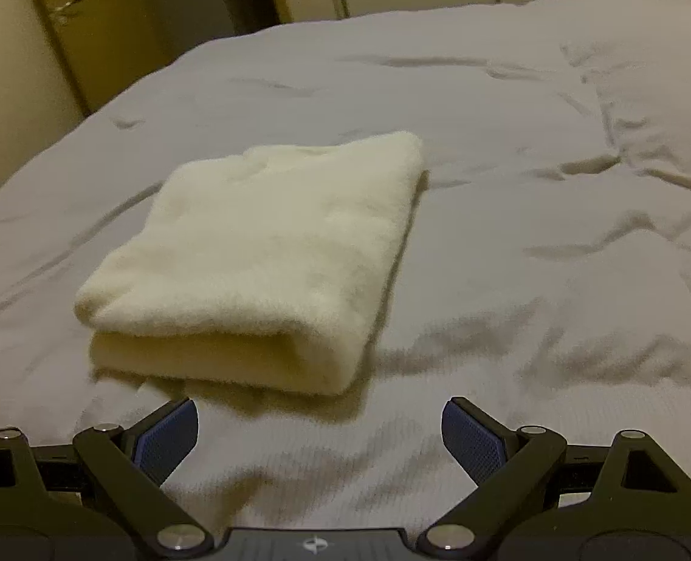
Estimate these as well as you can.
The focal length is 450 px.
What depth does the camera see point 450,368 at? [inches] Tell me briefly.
The camera is separated from point 450,368 by 10.5 in.
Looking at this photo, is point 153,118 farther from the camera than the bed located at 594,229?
Yep
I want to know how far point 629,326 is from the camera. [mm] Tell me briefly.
Point 629,326 is at a depth of 257 mm.
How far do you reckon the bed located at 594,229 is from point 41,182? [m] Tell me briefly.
The distance from the bed located at 594,229 to point 41,182 is 0.878 m.
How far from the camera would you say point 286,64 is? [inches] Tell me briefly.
From the viewpoint of this photo, point 286,64 is 33.7 in away.
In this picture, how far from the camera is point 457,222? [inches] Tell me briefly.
The camera sees point 457,222 at a depth of 14.7 in.
